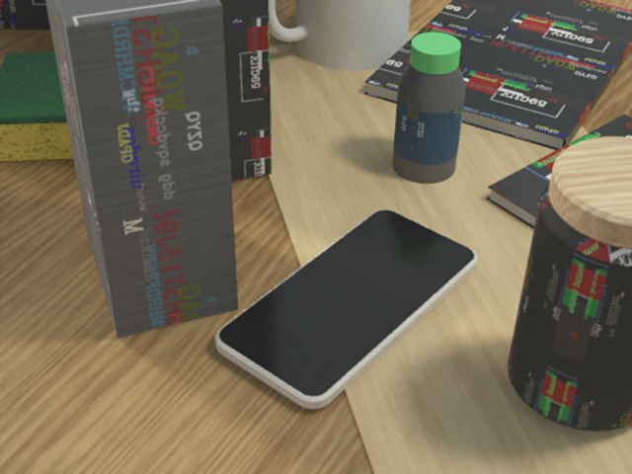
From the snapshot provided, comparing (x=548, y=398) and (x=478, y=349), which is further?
(x=478, y=349)

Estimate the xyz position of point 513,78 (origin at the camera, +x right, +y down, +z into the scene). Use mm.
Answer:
(148, -118, 706)

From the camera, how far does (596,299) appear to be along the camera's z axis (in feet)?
1.315

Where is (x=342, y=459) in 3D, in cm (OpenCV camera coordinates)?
(1.2, 10.5, 44.3)

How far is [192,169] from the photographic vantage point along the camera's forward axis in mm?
456

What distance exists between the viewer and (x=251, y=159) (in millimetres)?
611

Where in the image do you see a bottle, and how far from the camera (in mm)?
(429,111), 583 mm

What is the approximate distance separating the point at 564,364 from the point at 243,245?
215mm

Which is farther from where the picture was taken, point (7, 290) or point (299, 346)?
point (7, 290)

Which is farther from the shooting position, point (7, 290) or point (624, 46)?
point (624, 46)

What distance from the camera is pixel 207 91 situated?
433mm

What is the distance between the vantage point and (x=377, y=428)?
1.497 ft

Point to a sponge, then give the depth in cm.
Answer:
(32, 109), 61.9 cm

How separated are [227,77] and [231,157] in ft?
0.190

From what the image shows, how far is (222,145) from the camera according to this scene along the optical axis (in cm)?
45.4

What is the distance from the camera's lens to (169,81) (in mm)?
423

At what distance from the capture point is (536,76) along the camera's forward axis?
70.8 centimetres

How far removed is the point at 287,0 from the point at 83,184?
0.395 metres

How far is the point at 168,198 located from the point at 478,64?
34.5 centimetres
